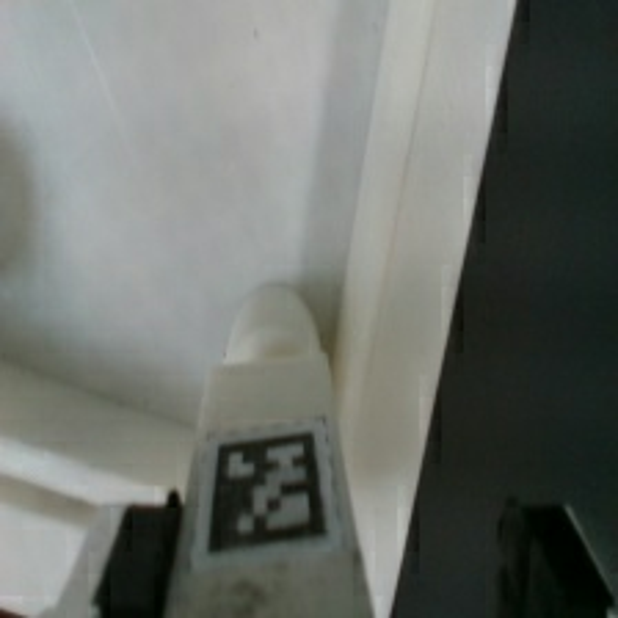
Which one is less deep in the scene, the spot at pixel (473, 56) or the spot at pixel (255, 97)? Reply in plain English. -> Of the two, the spot at pixel (473, 56) and the spot at pixel (255, 97), the one nearest the camera is the spot at pixel (473, 56).
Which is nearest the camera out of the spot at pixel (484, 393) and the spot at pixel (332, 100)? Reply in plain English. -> Checking the spot at pixel (484, 393) against the spot at pixel (332, 100), the one with less depth is the spot at pixel (332, 100).
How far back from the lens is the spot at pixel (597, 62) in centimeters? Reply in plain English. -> The depth of the spot at pixel (597, 62) is 14.5 centimeters.
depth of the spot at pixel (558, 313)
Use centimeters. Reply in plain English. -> The estimated depth of the spot at pixel (558, 313) from the camera is 15.8 centimeters.
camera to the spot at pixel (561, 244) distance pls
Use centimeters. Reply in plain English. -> From the viewpoint of this photo, the spot at pixel (561, 244) is 15.4 centimeters away.
